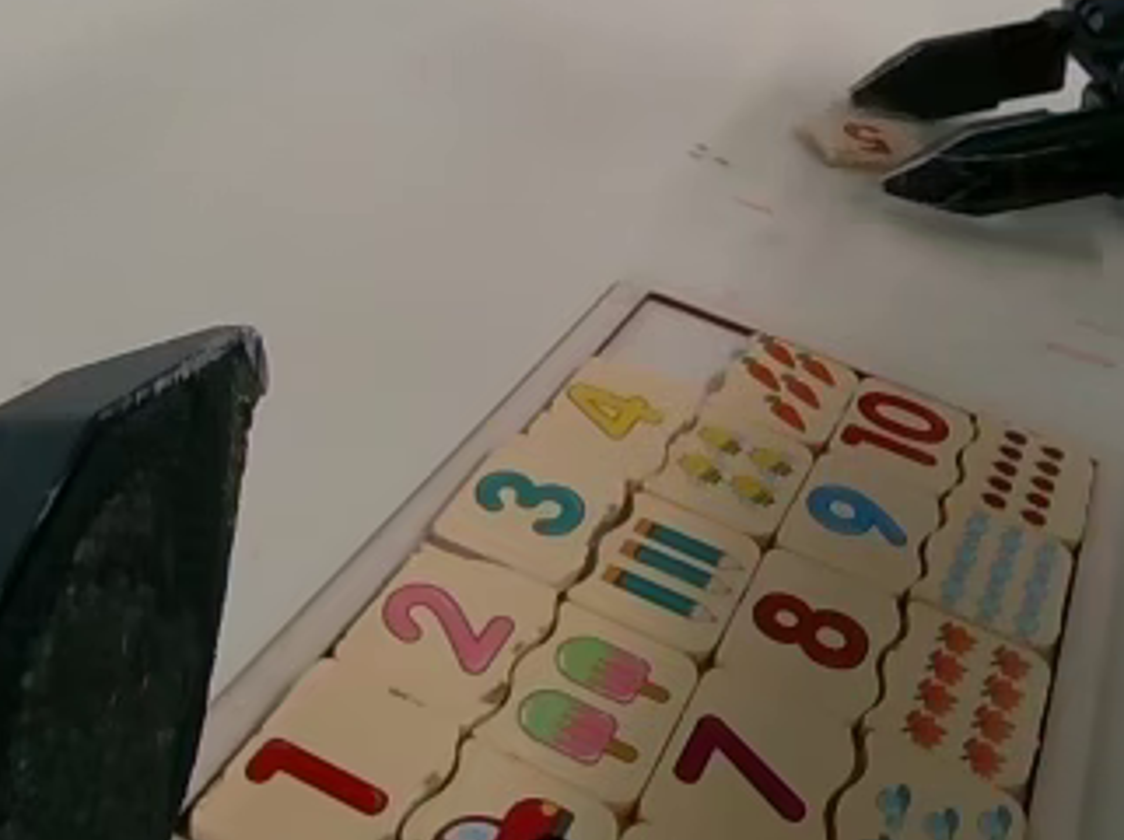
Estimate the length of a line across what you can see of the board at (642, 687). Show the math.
Actual size ≈ 14.5 cm
Edge pixels: (269, 644), (1094, 740)
Apparent size = √((1094 - 269)² + (740 - 644)²) = 831 px
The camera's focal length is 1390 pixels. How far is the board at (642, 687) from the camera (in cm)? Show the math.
Distance = focal length × actual size / apparent size = 1390 × 14.5 / 831 = 24.3 cm
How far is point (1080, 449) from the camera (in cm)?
32.2
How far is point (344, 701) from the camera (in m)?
0.219
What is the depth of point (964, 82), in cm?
47.4
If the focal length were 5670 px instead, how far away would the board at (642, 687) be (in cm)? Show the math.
Distance = focal length × actual size / apparent size = 5670 × 14.5 / 831 = 98.9 cm
